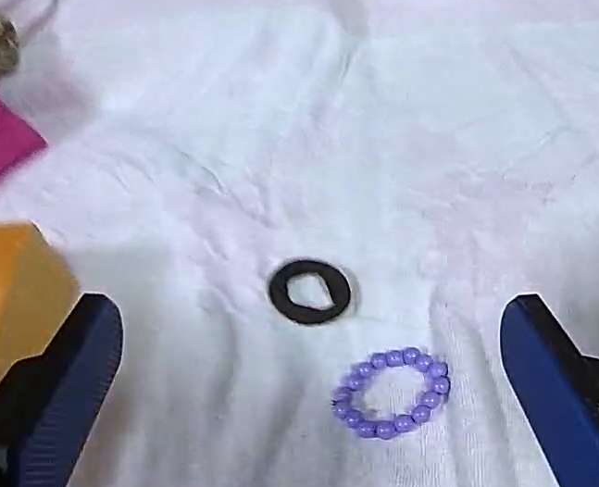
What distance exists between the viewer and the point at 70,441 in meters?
0.089

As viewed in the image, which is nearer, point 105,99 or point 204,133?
point 204,133

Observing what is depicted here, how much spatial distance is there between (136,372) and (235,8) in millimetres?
401

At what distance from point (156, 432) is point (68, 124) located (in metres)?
0.396

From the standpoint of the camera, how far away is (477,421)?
0.842 feet

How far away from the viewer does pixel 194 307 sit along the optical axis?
1.097 feet

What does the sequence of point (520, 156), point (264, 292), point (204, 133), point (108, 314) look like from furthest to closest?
1. point (204, 133)
2. point (520, 156)
3. point (264, 292)
4. point (108, 314)

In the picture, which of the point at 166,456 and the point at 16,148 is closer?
the point at 166,456

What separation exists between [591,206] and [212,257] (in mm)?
240

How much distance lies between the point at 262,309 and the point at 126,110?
1.078 feet

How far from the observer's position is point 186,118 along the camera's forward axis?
50.1cm

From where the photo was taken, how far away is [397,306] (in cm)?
31.3

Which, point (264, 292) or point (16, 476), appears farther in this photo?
point (264, 292)

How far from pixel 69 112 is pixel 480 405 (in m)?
0.512

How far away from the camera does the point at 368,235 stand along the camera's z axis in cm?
35.2

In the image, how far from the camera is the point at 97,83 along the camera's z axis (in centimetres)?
57.7

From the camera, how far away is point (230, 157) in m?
0.435

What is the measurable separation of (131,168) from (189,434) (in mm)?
243

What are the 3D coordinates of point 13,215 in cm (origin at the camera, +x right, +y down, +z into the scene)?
(-24.1, -1.7, 43.7)

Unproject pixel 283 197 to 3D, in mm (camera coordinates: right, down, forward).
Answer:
(-11, -31, 390)

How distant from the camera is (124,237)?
15.30 inches

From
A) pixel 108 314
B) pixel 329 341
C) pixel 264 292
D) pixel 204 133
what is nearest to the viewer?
pixel 108 314

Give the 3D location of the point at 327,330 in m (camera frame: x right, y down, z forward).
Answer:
(0.015, 0.048, 0.313)
